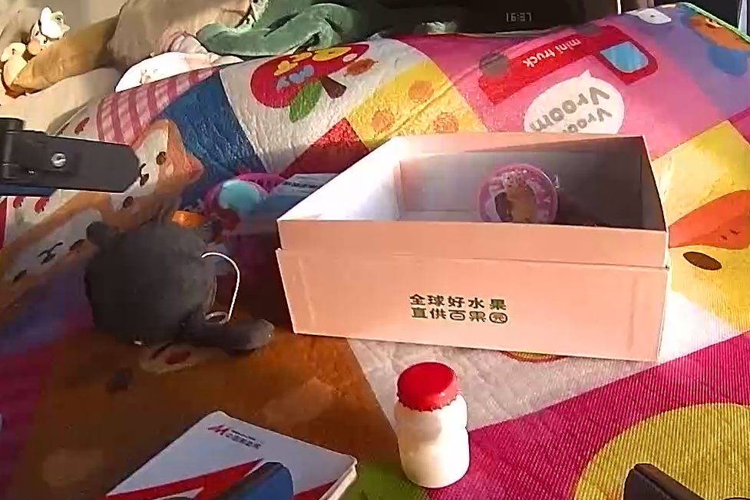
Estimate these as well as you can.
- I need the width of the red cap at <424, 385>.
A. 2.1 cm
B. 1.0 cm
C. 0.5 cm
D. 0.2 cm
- A
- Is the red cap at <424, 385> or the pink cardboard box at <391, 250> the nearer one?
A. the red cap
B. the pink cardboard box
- A
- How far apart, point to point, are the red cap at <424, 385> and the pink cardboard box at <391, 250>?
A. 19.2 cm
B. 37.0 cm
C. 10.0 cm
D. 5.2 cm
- C
